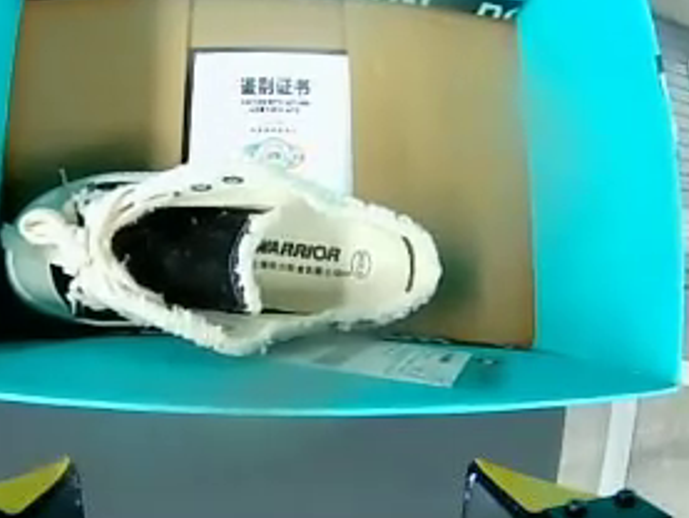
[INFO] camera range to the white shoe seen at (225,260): 0.262 m
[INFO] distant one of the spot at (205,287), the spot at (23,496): The spot at (205,287)
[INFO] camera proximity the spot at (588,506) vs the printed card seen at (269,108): The spot at (588,506)
